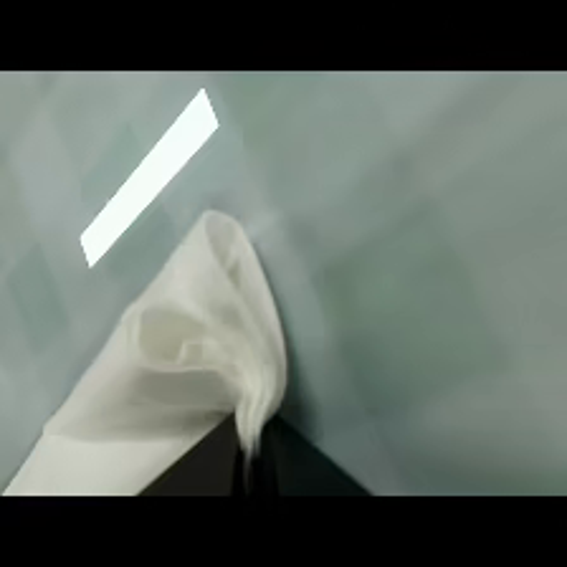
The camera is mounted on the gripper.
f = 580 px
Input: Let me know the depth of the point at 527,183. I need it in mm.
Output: 110 mm.
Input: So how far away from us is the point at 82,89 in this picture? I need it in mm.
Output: 208 mm.
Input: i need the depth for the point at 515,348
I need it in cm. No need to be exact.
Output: 12 cm.
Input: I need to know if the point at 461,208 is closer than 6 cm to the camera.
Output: Nope.
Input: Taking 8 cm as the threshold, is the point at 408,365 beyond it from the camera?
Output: Yep.
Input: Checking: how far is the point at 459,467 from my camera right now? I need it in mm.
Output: 126 mm.
